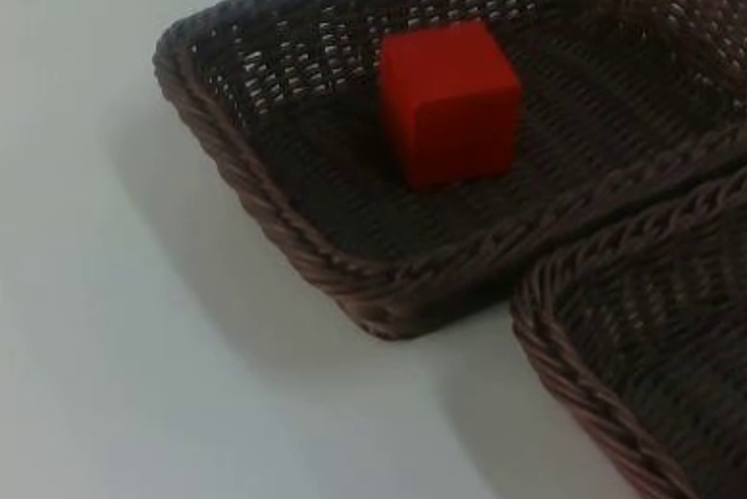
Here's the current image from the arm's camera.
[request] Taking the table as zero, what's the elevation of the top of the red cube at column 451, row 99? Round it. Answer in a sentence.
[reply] The top of the red cube at column 451, row 99 is 0.07 m above the table.
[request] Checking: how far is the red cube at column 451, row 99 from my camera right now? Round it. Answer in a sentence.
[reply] Along the camera's viewing axis, the red cube at column 451, row 99 is 0.50 m out.
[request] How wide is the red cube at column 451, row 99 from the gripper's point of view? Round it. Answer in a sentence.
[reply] The red cube at column 451, row 99 has a width of 0.06 m.
